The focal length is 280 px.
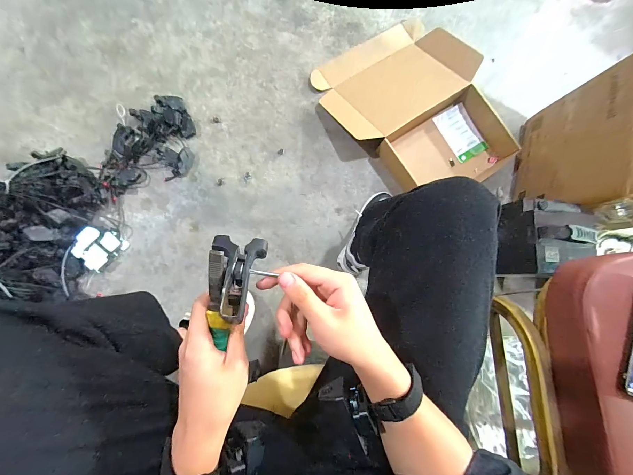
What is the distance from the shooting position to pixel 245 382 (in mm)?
276

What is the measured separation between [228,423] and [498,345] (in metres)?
0.518

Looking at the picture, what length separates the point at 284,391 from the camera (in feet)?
1.610

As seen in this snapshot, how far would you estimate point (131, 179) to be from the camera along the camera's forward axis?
2.593ft

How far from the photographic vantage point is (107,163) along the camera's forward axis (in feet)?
2.559

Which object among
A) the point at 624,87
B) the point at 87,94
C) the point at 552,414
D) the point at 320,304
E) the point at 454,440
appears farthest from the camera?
the point at 87,94

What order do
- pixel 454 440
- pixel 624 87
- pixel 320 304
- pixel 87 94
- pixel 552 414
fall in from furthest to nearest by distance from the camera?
pixel 87 94, pixel 624 87, pixel 552 414, pixel 454 440, pixel 320 304

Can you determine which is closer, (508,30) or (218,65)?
(218,65)

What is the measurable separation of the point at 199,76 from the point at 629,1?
66.77 inches

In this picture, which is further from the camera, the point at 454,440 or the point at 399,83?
the point at 399,83

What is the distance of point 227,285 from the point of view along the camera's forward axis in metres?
0.245

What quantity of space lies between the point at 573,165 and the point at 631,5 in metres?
1.016

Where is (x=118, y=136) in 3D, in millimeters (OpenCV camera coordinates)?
(-556, -283, 782)

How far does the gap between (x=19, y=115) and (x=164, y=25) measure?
496mm

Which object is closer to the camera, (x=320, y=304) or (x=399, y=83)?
(x=320, y=304)

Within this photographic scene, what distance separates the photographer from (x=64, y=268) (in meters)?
0.722

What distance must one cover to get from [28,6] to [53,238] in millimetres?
748

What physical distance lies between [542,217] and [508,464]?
53.8 cm

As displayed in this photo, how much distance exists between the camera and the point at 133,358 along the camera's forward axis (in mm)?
368

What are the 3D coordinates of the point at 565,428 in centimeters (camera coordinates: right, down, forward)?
(39.3, 30.2, 43.9)

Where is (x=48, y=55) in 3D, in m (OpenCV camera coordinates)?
(-0.795, -0.539, 0.825)

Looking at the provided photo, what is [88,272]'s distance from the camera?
2.438ft

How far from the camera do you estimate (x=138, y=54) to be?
2.786 ft
